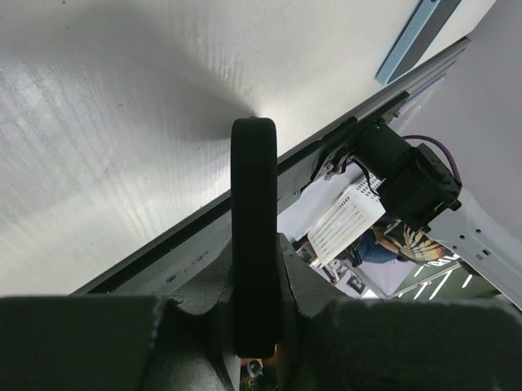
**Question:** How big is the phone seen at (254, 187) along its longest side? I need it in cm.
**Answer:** 7.3 cm.

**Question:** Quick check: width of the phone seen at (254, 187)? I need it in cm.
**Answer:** 1.4 cm.

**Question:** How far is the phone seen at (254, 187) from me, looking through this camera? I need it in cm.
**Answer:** 9.8 cm.

